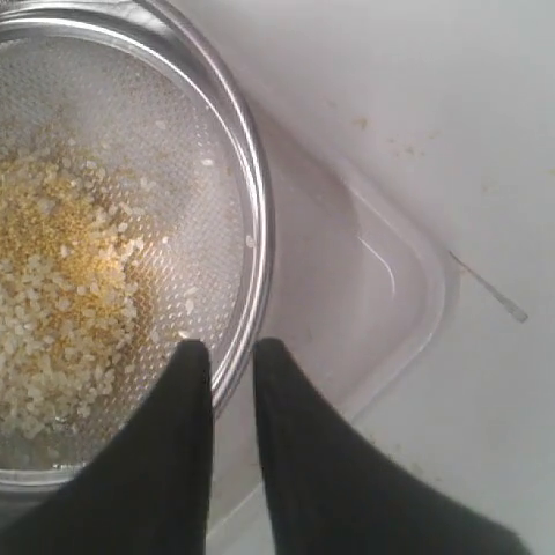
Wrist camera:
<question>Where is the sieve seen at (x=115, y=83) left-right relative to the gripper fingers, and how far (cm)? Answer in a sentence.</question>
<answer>The left-right offset of the sieve seen at (x=115, y=83) with respect to the end effector is 4.0 cm to the left.</answer>
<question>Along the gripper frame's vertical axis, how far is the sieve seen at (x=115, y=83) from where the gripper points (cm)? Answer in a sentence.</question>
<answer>The up/down move of the end effector in its own frame that lines it up with the sieve seen at (x=115, y=83) is 5.7 cm up.</answer>
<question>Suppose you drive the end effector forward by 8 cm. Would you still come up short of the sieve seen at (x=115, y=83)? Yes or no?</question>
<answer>yes</answer>
